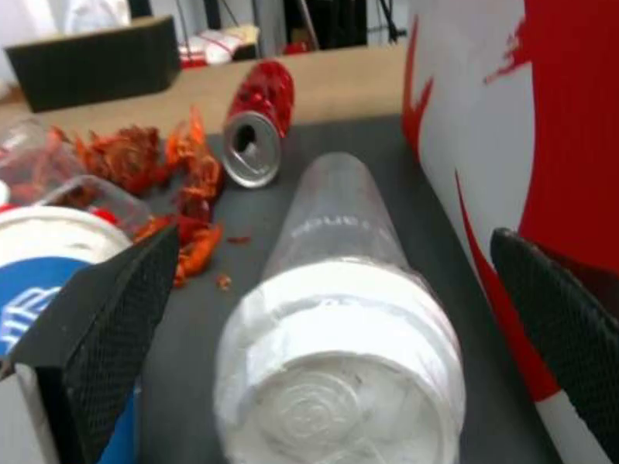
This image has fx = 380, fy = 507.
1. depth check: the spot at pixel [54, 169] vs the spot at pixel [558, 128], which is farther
The farther one is the spot at pixel [54, 169].
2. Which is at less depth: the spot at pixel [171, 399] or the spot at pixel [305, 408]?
The spot at pixel [305, 408], I think.
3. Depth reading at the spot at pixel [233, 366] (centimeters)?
Around 12.4cm.
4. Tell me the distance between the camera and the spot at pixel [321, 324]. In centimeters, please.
Close to 11.1cm.
